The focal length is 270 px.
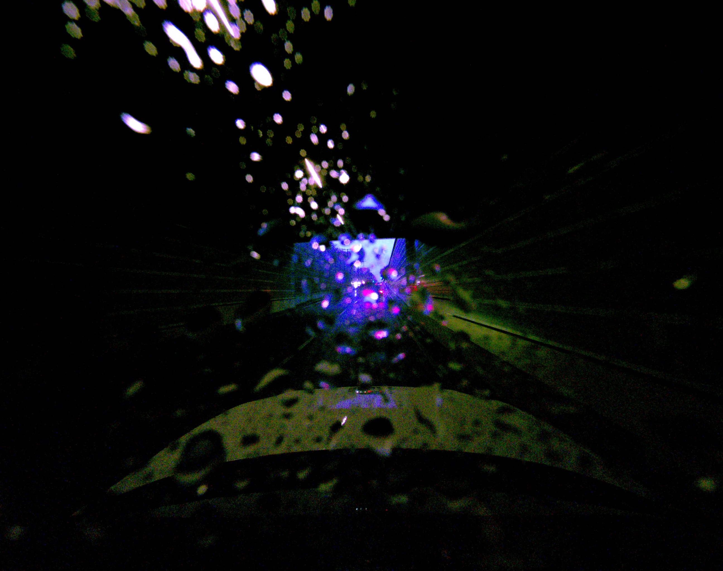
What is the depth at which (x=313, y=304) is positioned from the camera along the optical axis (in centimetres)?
2185

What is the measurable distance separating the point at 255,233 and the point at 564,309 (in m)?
13.2

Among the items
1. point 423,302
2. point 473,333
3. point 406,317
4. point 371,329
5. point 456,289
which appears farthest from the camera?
point 423,302

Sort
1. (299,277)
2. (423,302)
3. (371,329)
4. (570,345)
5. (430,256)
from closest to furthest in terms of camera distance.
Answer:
(570,345), (371,329), (430,256), (423,302), (299,277)

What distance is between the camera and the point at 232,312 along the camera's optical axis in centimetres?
1129

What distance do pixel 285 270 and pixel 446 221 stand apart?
11.9m

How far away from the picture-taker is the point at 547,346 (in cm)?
388

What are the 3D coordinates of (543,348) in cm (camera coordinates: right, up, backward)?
(260, -93, -397)

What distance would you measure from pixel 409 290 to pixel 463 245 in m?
11.0

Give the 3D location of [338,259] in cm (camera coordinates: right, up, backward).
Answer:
(-436, 376, -4245)

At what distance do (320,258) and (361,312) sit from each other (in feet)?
51.0

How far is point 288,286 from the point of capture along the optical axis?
18152 millimetres

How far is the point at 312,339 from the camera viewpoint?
7840 mm

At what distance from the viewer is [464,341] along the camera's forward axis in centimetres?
700

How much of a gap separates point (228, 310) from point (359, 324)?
17.6 ft

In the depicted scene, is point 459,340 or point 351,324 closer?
point 459,340

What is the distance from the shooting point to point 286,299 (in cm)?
1770

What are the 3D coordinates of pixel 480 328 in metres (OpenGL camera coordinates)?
(2.69, -1.03, -6.39)

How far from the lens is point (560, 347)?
3648 mm

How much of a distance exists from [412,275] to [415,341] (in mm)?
10074

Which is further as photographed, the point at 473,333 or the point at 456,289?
the point at 456,289

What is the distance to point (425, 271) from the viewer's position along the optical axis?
13122 mm

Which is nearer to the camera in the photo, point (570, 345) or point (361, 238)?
point (570, 345)
